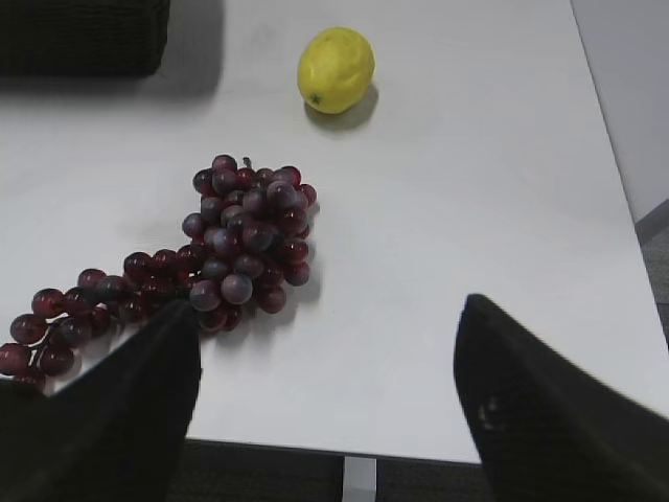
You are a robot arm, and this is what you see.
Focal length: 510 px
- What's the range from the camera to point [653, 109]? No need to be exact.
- 17 inches
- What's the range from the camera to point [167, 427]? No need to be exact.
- 4 inches
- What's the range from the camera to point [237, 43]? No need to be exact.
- 19 inches
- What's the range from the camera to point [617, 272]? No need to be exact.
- 16 inches
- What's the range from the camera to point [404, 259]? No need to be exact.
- 15 inches
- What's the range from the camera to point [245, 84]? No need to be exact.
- 18 inches
